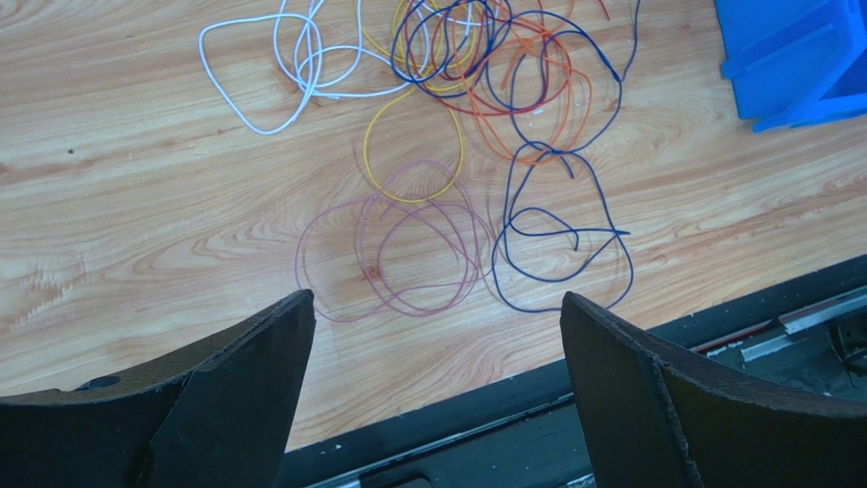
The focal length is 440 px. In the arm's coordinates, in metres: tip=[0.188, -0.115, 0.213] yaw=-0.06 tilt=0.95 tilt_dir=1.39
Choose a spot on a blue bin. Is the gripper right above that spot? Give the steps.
Blue bin: at (793, 39)
Going straight down, the gripper lands at: (394, 288)
Gap right in the picture ≈ 0.307 m
Gap up in the picture ≈ 0.200 m
Picture right, in the arm's axes = (cos(yaw), sin(yaw)) = (cos(-0.06), sin(-0.06)) = (0.998, -0.060)
Picture up, in the arm's axes = (-sin(yaw), cos(yaw)) = (0.060, 0.998)
Move = gap right * picture right + gap up * picture up = 0.307 * (0.998, -0.060) + 0.200 * (0.060, 0.998) = (0.318, 0.181) m
Target = tip + move = (0.188, -0.115) + (0.318, 0.181) = (0.506, 0.066) m
Length of the move = sqrt(0.318^2 + 0.181^2) = 0.366 m
Lined up (within 0.02 m)? 0.366 >= 0.02, so no
